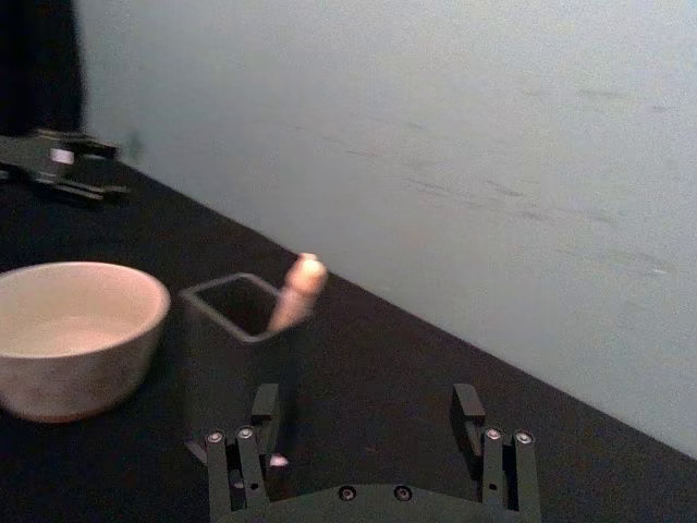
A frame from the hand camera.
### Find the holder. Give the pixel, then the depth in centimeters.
(223, 354), 24.5 centimetres

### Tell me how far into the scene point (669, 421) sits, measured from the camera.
Roughly 40.5 centimetres

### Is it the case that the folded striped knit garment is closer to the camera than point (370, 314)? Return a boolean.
No folded striped knit garment in view, so I can't say.

